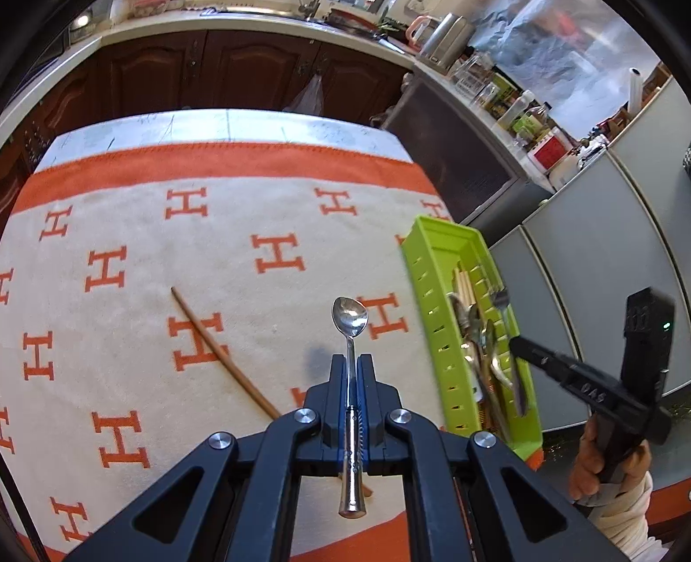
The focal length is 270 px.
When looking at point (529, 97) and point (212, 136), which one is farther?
point (529, 97)

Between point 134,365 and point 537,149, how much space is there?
0.999m

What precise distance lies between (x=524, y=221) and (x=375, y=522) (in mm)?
704

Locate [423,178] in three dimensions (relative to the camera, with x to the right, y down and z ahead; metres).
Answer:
(0.136, -0.182, 0.440)

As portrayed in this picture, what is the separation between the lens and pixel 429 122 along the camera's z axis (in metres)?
0.779

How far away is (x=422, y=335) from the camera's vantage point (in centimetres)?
27.5

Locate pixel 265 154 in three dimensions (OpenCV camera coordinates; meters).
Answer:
(-0.104, -0.167, 0.317)

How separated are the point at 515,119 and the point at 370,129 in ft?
2.062

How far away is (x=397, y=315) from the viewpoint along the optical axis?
275mm

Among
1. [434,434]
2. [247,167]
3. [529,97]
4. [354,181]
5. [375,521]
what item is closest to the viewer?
[434,434]

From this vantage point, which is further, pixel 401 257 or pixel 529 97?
pixel 529 97

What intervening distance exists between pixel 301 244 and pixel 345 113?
2.961 feet

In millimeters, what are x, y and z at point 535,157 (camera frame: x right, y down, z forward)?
(582, -391, 620)

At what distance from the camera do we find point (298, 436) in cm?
6.8

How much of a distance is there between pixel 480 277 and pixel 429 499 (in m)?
0.338

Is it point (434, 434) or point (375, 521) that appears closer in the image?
point (434, 434)

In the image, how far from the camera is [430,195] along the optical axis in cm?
42.3

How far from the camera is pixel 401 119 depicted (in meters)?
0.886

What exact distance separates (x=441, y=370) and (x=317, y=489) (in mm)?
164

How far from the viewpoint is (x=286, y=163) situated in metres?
0.322

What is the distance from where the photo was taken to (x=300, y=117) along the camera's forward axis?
1.333ft

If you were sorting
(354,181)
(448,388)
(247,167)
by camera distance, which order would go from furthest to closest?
(354,181) → (247,167) → (448,388)

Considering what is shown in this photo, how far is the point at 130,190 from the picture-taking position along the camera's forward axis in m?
0.218
